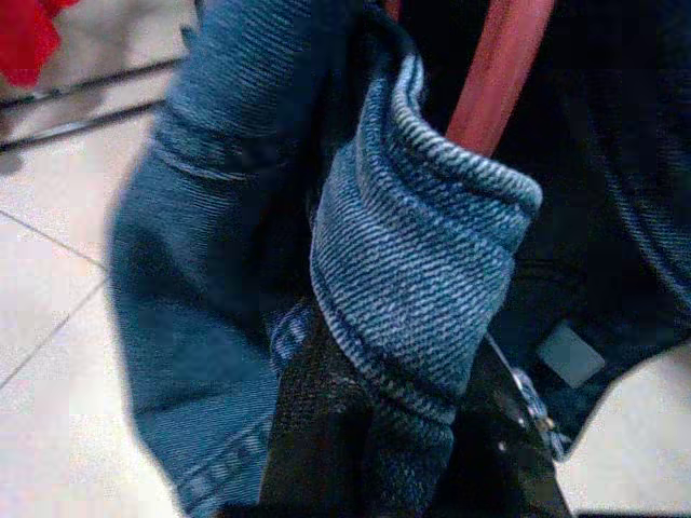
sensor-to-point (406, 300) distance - 59 mm.
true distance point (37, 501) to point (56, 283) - 350 mm.
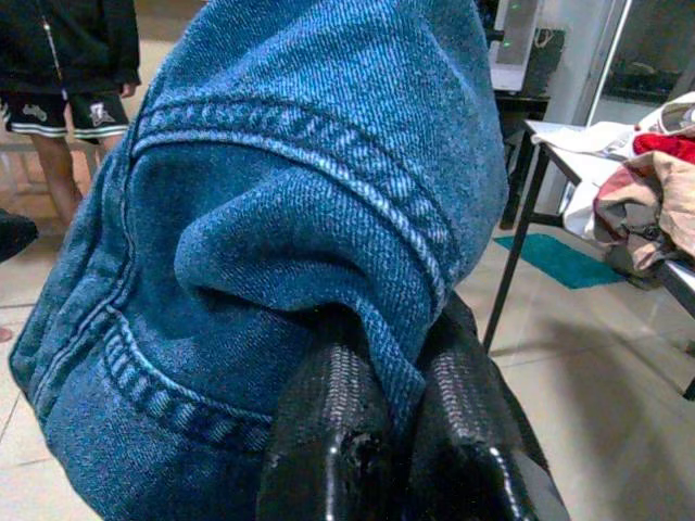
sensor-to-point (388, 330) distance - 67 mm.
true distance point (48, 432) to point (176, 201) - 74 mm.
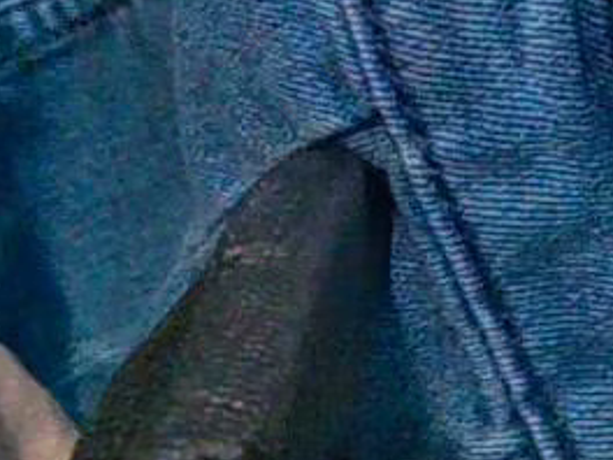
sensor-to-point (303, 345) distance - 71 mm.
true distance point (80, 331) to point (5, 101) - 40 mm.
